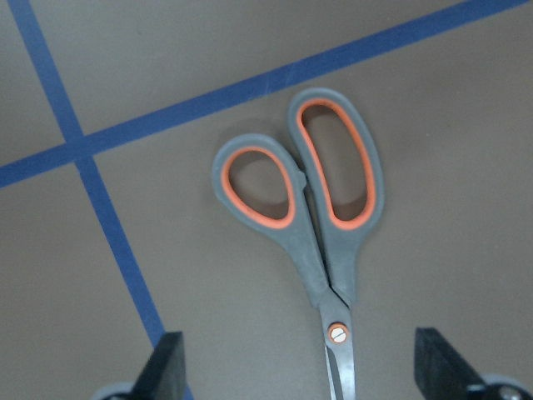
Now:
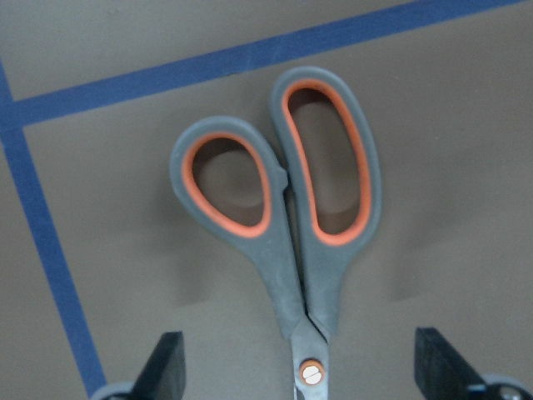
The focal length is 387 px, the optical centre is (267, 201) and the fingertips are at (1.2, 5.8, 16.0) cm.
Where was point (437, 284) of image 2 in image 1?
[437, 256]
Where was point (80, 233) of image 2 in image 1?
[144, 235]
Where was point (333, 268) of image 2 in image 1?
[349, 248]
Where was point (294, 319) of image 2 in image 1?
[320, 291]
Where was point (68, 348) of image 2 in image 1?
[142, 327]
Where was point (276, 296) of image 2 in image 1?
[304, 273]
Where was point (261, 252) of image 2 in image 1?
[289, 239]
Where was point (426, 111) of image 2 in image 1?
[417, 113]
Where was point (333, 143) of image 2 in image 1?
[341, 147]
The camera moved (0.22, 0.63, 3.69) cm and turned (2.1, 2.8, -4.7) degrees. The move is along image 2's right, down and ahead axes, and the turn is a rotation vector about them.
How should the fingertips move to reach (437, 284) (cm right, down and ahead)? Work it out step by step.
Match in image 1: (437, 256)
Lens distortion: small
Without the rotation = (437, 256) rotated by (-2.1, -2.8, 4.7) degrees = (410, 282)
Disparity in x = 410 - 437 = -27 px
Pixels from centre = 410 - 267 = 143 px
Depth = (focal length * move right - pixels from centre * move ahead) / disparity = (387 * 0.22 - 143 * 3.69) / (-27) = (85.14 - 527.67) / (-27) = -442.53 / (-27) = 16.4 cm
Right of the camera = (x - centre x) * depth / focal length = (437 - 267) * 16.4 / 387 = 7.2 cm
Down from the camera = (y - centre y) * depth / focal length = (284 - 201) * 16.4 / 387 = 3.5 cm
From the fingertips = (right, down, depth) - fingertips = (7.2, 3.5, 16.4) - (1.2, 5.8, 16.0) = (6.0, -2.3, 0.4) cm
If I closed now, would that point be between the fingertips? no
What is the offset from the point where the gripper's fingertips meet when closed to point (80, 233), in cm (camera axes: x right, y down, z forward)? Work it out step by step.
Match in image 1: (144, 235)
Lens distortion: small
Without the rotation = (144, 235) rotated by (-2.1, -2.8, 4.7) degrees = (119, 239)
Disparity in x = 119 - 80 = 39 px
Pixels from centre = 119 - 267 = -148 px
Depth = (focal length * move right - pixels from centre * move ahead) / disparity = (387 * 0.22 - (-148) * 3.69) / 39 = (85.14 - (-546.12)) / 39 = 631.26 / 39 = 16.2 cm
Right of the camera = (x - centre x) * depth / focal length = (80 - 267) * 16.2 / 387 = -7.8 cm
Down from the camera = (y - centre y) * depth / focal length = (233 - 201) * 16.2 / 387 = 1.3 cm
From the fingertips = (right, down, depth) - fingertips = (-7.8, 1.3, 16.2) - (1.2, 5.8, 16.0) = (-9.0, -4.5, 0.2) cm
If I closed now, would that point be between the fingertips? no
